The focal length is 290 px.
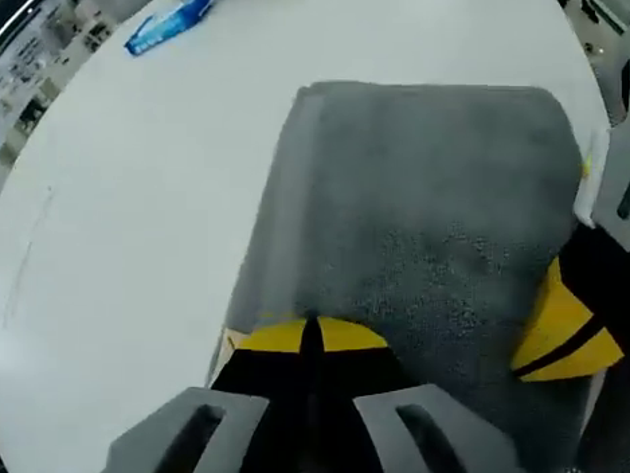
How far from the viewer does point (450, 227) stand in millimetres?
125

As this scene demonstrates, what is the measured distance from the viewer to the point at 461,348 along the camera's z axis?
10.4 cm

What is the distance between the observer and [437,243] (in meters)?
0.124

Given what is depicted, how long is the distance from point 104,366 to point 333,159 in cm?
22.4

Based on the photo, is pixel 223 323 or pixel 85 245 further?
pixel 85 245

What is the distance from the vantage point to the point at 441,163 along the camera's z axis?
140 millimetres

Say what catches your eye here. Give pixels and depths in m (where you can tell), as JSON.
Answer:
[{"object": "folded grey towel", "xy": [429, 198], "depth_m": 0.134}, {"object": "white table", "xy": [133, 183], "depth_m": 0.213}, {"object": "blue packet", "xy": [171, 19], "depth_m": 0.314}, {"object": "small tan tag", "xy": [225, 350]}]

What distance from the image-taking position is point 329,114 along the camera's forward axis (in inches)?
7.05

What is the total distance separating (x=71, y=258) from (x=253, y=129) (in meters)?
0.224

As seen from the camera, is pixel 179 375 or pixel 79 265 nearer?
pixel 179 375

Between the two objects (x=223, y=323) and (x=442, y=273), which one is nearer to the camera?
(x=442, y=273)

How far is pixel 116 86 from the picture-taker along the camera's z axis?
333mm

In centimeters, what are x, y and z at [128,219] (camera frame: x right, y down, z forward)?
(-15.3, -0.9, 19.8)

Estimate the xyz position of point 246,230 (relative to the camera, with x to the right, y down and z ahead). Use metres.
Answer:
(-0.040, -0.003, 0.163)

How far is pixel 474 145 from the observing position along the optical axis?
135mm

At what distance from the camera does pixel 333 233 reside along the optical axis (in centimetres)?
14.1

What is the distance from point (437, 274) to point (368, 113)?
11.1cm

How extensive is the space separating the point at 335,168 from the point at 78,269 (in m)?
0.247
